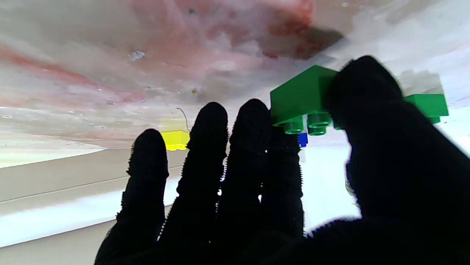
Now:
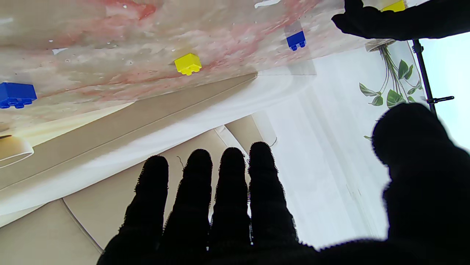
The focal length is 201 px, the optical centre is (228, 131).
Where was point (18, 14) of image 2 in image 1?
out of view
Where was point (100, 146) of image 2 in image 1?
[37, 195]
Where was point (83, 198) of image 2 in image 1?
out of view
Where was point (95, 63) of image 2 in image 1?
[51, 122]
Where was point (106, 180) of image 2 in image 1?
[26, 241]
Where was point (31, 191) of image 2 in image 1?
out of view
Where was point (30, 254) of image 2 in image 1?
out of view
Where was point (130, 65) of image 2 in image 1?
[102, 129]
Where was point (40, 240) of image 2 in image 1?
out of view
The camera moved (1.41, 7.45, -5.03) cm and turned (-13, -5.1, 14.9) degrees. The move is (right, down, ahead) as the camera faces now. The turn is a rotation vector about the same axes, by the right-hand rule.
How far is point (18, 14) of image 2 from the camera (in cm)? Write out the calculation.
In image 1: out of view, so can't triangulate
Estimated depth ≈ 14.3 cm
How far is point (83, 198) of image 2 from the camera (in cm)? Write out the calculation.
In image 1: out of view, so can't triangulate
Estimated depth ≈ 44.1 cm
